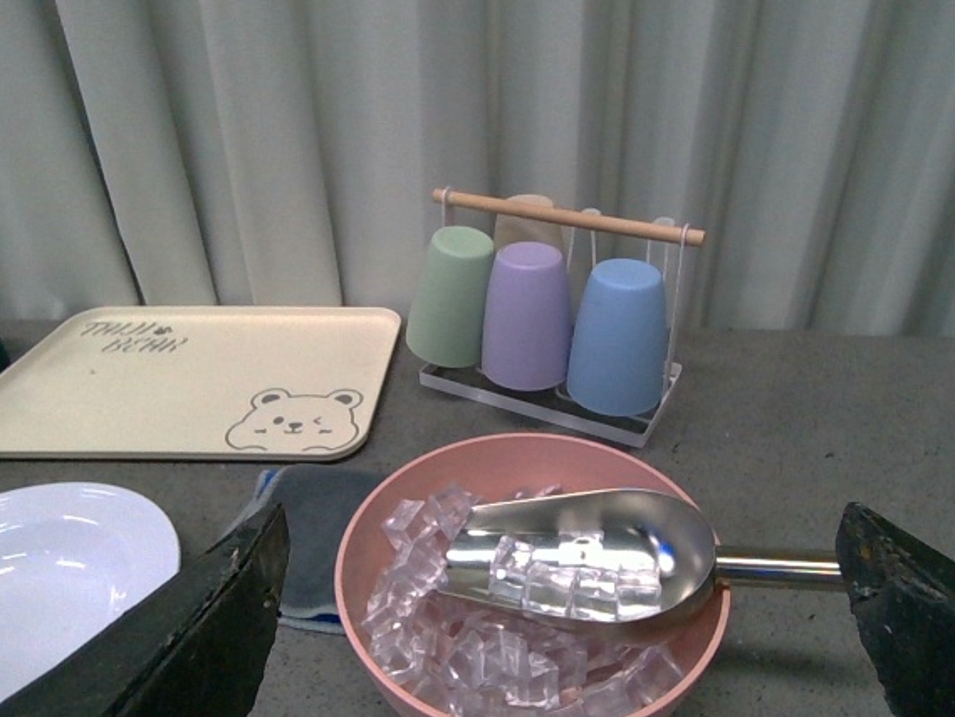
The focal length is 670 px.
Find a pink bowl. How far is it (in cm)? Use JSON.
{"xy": [495, 465], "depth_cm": 43.1}
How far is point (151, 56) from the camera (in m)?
0.641
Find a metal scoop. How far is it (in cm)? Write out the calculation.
Position in the image: (625, 528)
Endpoints: (630, 641), (660, 493)
Span in pixels = sqrt((660 - 630)^2 + (641 - 493)^2) = 151 px
Real span: about 8.0 cm
Distance from the camera = focal length * real span / span in pixels = 670 * 8.0 / 151 = 35.5 cm
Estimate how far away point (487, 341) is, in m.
0.563
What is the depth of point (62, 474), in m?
0.555
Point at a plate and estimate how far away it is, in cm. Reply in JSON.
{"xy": [54, 558], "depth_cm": 45.6}
